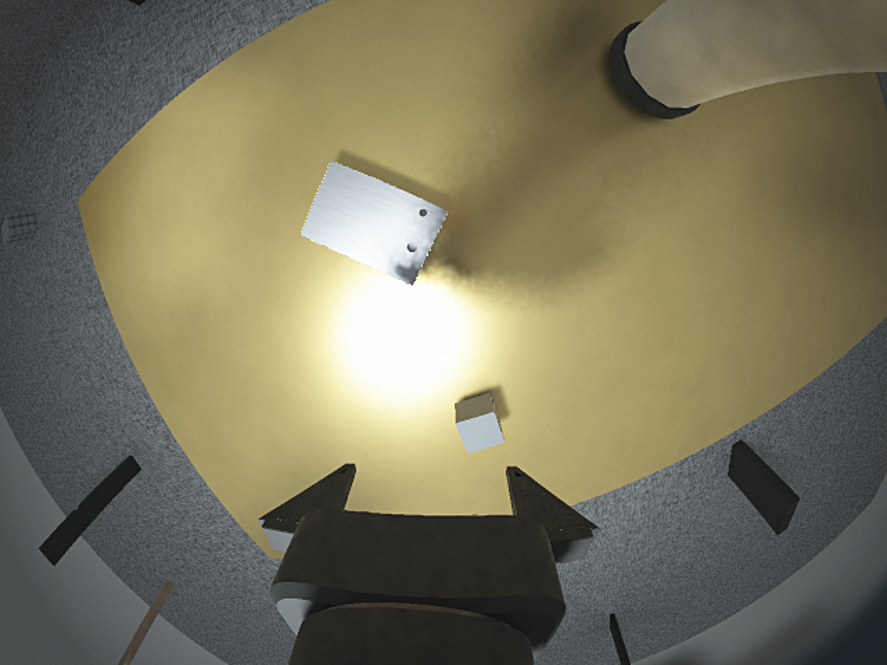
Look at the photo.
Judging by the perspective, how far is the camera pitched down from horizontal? 72 degrees
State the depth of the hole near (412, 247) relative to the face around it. 0.007 metres
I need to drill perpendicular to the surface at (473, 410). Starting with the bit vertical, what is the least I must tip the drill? 89 degrees
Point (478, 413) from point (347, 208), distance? 0.185 metres
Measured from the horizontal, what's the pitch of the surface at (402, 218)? 0 degrees
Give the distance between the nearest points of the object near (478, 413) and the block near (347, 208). 0.111 metres
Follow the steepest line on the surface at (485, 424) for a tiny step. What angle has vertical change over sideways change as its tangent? 0 degrees
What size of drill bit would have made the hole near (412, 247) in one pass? 0.007 metres
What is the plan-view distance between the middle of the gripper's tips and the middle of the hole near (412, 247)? 0.090 metres
